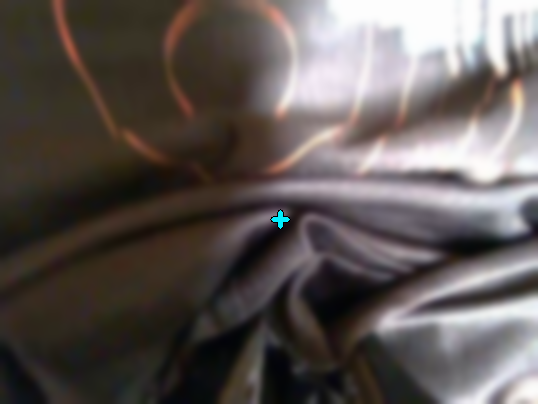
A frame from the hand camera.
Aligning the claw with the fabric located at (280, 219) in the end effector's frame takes 0.2 inches to the left and 1.2 inches up.
